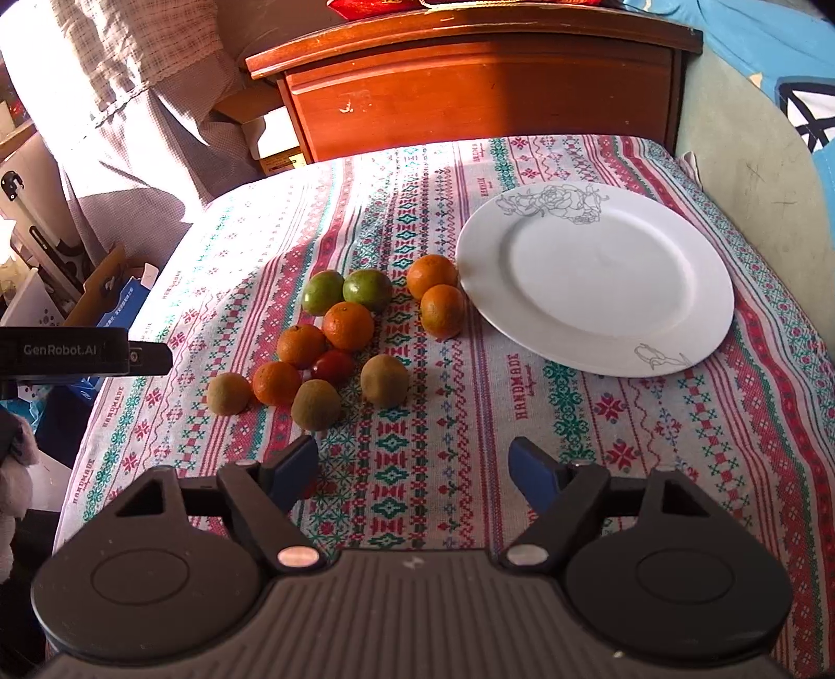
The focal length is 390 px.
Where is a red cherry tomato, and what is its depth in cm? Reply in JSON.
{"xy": [334, 366], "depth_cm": 22.7}
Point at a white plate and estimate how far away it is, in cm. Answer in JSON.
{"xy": [595, 277], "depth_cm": 24.4}
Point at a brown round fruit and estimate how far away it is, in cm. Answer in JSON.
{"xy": [230, 392], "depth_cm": 22.2}
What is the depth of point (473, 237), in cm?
27.3
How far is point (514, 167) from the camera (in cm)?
35.1
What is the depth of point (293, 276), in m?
0.308
